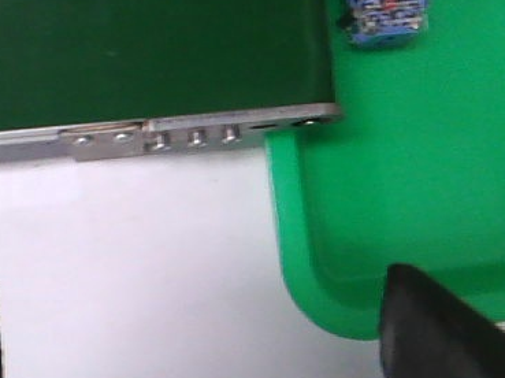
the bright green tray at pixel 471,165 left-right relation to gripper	right
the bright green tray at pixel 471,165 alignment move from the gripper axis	right by 0.14 m / down by 0.06 m
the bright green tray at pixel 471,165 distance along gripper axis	0.22 m
